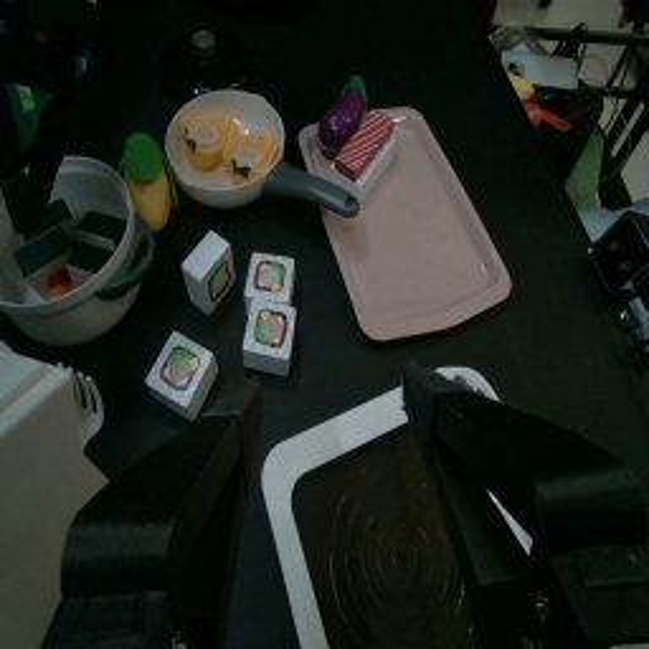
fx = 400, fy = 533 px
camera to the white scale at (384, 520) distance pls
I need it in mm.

about 304 mm

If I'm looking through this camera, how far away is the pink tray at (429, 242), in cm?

about 42.3 cm

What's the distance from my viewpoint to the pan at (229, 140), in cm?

about 43.3 cm

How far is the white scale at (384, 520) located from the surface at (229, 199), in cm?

about 26.9 cm

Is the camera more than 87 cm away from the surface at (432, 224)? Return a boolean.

false

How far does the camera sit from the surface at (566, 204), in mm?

about 466 mm

